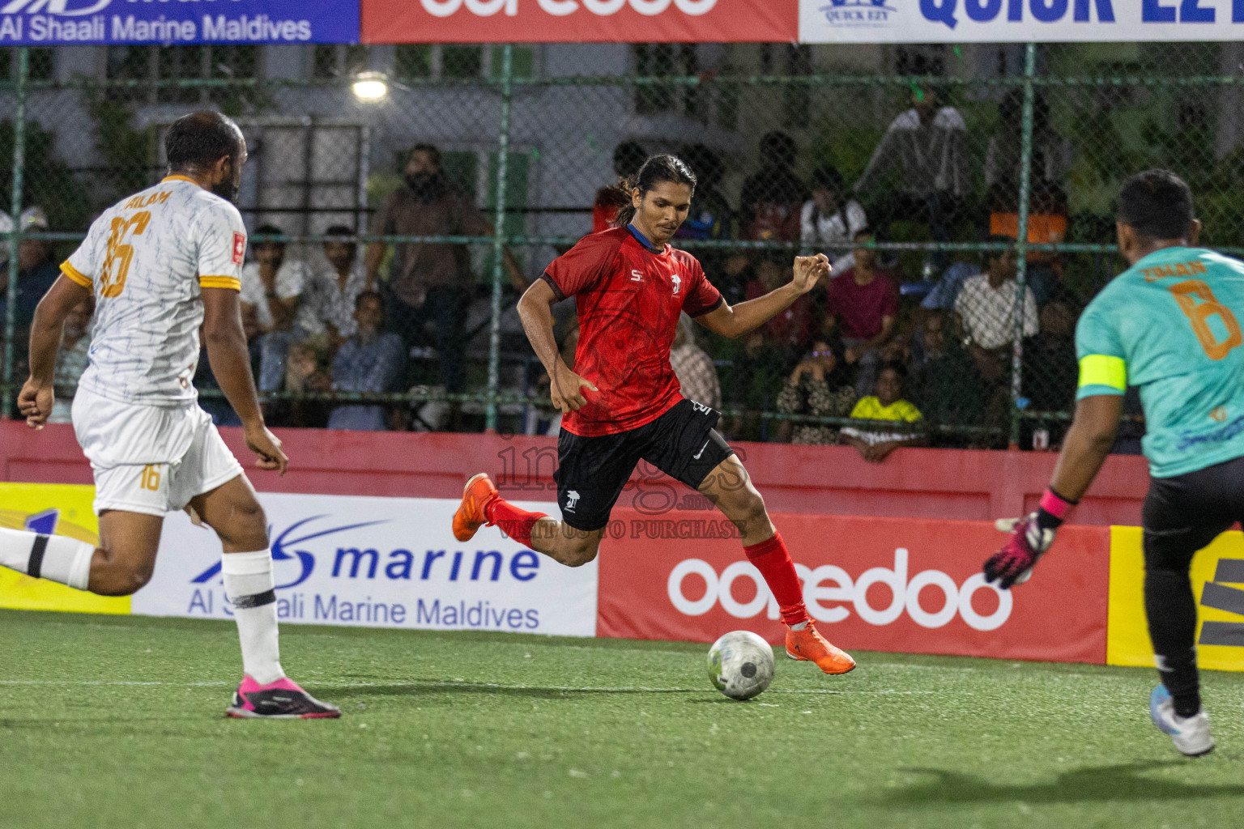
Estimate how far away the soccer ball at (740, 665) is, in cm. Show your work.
Edge pixels: (741, 630), (741, 700)
Actual size ≈ 27.9 cm
Size in the image = 700 − 630 = 70 px
Focal length ≈ 2780 px
Distance = focal length × actual size / size in the image = 2780 × 27.9 / 70 = 1108.0 cm
